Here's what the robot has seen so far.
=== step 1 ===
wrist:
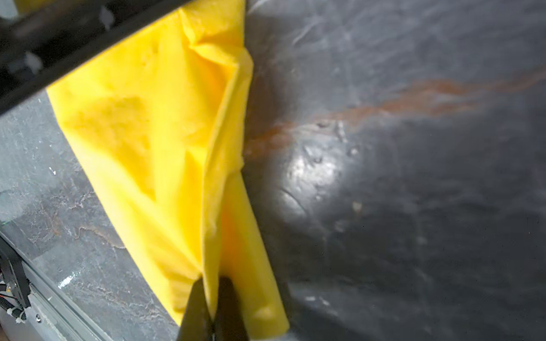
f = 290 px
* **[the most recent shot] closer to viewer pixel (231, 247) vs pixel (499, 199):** pixel (499, 199)
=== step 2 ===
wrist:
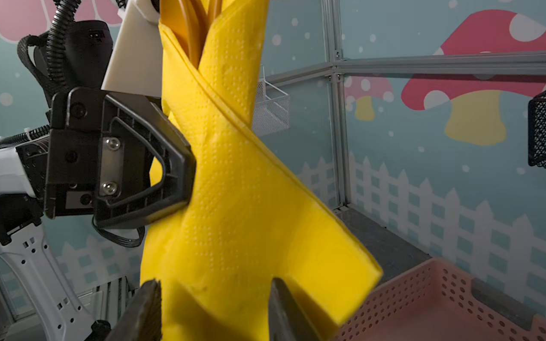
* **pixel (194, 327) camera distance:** 10 cm
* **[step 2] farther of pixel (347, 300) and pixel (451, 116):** pixel (451, 116)
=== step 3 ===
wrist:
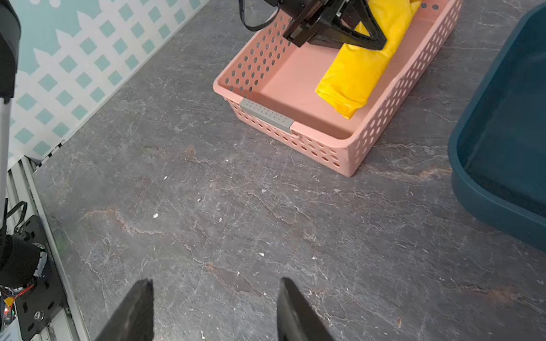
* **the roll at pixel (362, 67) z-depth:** 36 cm
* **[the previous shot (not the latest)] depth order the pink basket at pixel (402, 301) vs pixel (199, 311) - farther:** the pink basket at pixel (402, 301)
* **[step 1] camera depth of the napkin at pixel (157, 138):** 8 cm
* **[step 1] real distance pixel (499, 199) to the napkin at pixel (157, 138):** 8 cm
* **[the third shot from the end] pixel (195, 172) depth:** 8 cm
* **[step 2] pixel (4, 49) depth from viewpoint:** 50 cm
